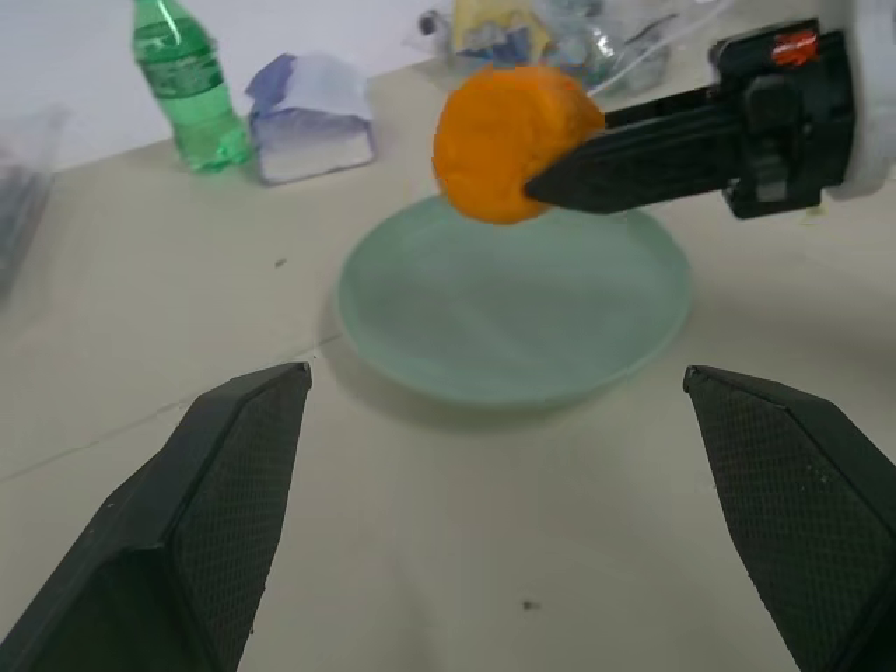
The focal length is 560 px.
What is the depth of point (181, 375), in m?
0.33
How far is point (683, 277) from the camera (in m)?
0.31
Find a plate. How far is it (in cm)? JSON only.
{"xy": [534, 314], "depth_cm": 31.7}
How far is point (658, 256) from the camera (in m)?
0.33
